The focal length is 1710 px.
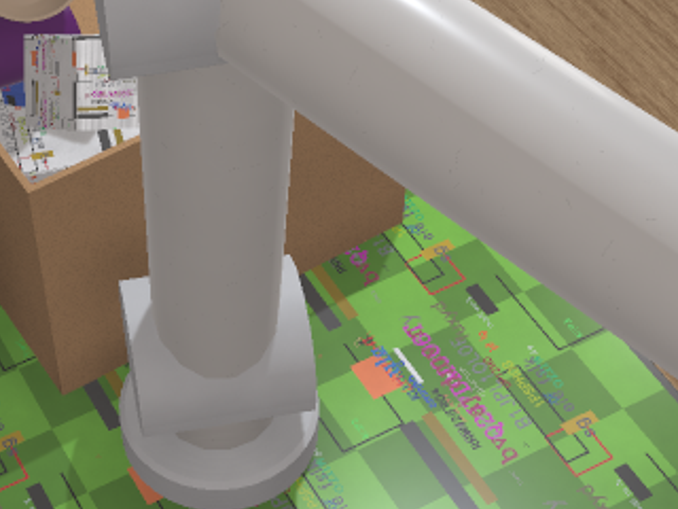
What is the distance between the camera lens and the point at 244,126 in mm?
834

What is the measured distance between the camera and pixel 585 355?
126.3 cm

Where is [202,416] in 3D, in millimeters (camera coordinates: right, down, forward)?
(-88, 104, 1104)

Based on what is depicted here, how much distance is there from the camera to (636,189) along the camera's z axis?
670mm

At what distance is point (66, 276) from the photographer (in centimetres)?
113.6

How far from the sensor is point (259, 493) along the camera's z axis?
1.159 m

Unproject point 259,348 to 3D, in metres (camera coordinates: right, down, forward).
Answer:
(-0.049, 0.059, 1.073)

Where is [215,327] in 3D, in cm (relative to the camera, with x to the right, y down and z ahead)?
(-7.4, 4.4, 102.3)

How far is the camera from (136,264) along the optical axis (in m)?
1.173

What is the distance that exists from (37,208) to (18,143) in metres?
0.288

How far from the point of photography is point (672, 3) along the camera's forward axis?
2.647 m

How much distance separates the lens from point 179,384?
42.65 inches

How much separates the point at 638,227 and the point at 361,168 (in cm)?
60.0

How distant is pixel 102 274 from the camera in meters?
1.158
